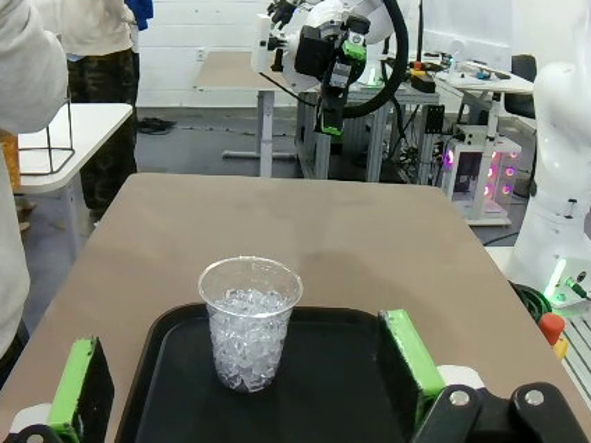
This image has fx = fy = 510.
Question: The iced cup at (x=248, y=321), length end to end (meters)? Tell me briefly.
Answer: The span of the iced cup at (x=248, y=321) along its longest direction is 0.120 m.

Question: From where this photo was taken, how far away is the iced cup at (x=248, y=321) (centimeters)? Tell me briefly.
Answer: Measured from the camera, the iced cup at (x=248, y=321) is 39.8 cm away.

